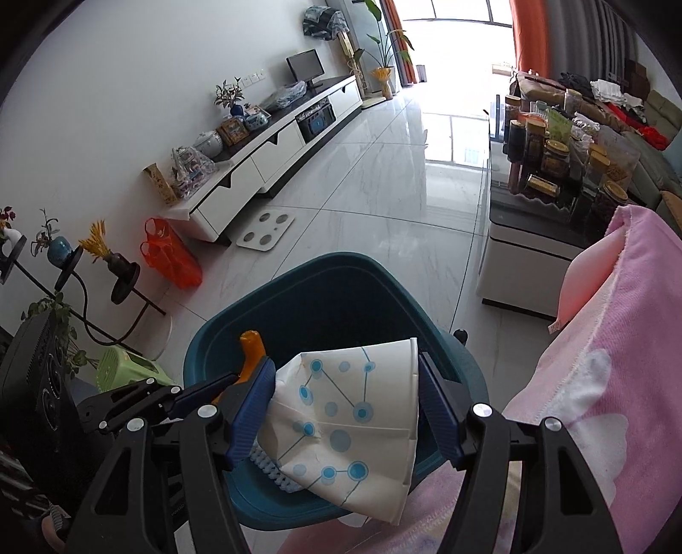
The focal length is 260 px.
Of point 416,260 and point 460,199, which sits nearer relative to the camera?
point 416,260

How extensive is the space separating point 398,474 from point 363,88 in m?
3.106

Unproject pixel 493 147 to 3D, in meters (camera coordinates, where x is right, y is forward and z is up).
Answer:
(0.550, 0.728, 0.542)

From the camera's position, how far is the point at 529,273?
1.935 feet

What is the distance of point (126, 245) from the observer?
107.7cm

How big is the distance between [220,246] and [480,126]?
2.189 metres

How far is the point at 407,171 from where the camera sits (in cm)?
141.3

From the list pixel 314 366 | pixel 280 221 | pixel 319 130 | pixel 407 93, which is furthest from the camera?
pixel 407 93

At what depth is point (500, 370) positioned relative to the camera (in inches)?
27.60

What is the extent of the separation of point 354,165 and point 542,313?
4.633 ft

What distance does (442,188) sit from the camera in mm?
1265

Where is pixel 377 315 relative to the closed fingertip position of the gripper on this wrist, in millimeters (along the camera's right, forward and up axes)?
(32, 119, 17)

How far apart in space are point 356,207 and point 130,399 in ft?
4.358

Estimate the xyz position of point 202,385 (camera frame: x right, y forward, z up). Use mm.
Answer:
(-100, 159, -63)

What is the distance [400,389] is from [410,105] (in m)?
2.838

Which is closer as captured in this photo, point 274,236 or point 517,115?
point 517,115

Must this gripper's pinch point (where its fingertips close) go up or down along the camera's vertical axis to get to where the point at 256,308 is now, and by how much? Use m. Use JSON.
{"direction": "up", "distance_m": 0.024}

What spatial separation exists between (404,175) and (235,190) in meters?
0.979

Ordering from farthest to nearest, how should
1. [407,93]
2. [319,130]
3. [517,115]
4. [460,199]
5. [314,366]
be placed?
1. [407,93]
2. [319,130]
3. [460,199]
4. [517,115]
5. [314,366]

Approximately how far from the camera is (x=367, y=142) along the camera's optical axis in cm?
174.0

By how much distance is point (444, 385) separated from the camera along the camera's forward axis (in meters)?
0.087

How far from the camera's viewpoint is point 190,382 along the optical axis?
0.186 metres

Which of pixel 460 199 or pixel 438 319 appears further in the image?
pixel 460 199

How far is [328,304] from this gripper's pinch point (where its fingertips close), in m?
0.136

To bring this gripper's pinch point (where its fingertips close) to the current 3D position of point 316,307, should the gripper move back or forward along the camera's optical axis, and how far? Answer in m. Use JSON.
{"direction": "forward", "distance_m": 0.132}

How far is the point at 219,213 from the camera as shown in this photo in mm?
1266

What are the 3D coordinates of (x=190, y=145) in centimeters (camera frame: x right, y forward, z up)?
(-95.7, 123.3, 94.5)
